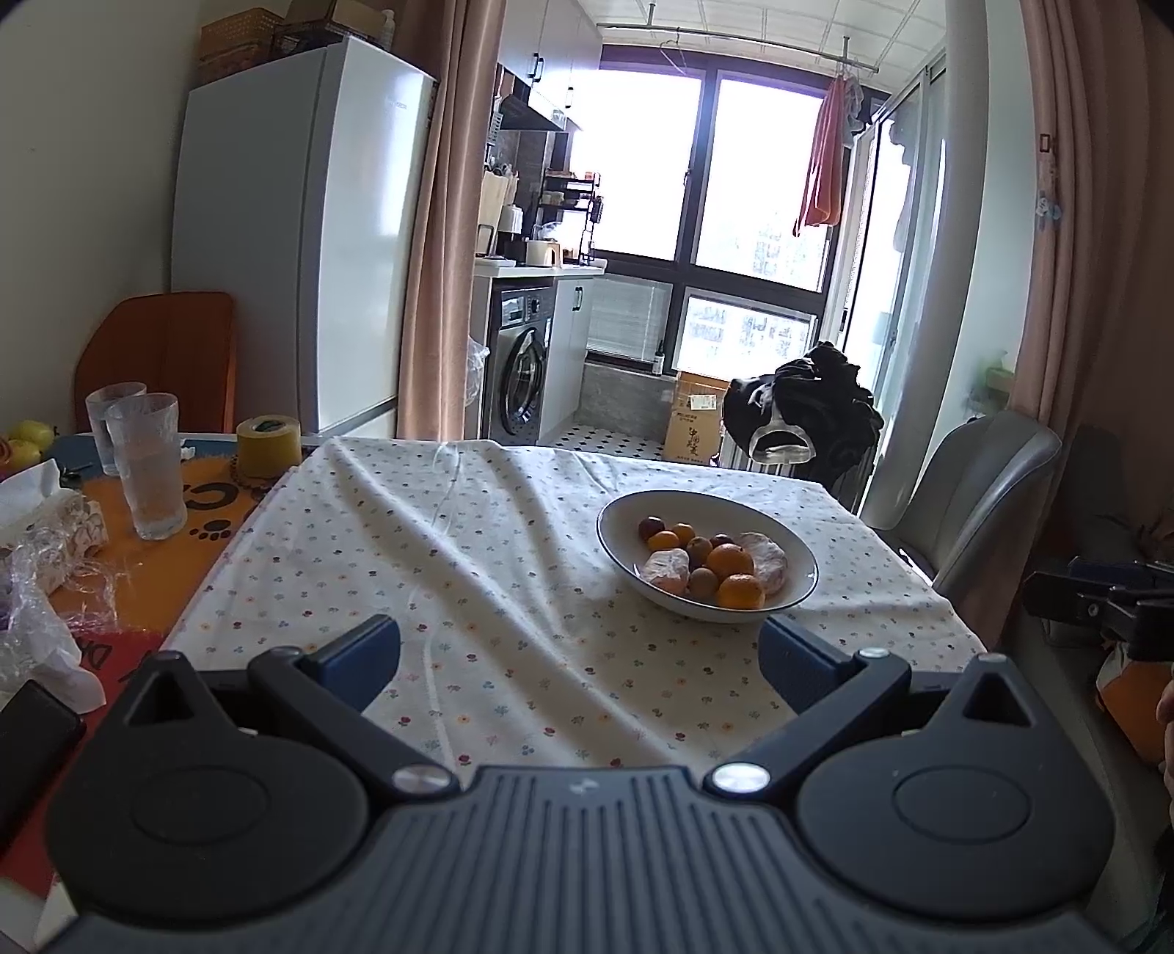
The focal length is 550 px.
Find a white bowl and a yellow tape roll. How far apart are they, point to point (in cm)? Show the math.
White bowl: at (711, 514), depth ~ 56.5 cm
Yellow tape roll: at (266, 442), depth ~ 54.6 cm
Gap across the image ~ 50.0 cm
Depth gap = 56.5 - 54.6 = 1.9 cm
Distance = sqrt(gap across the image**2 + depth gap**2) = sqrt(50.0**2 + 1.9**2) = 50.0 cm
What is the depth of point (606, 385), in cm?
310.7
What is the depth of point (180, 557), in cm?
39.3
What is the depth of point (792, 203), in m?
2.513
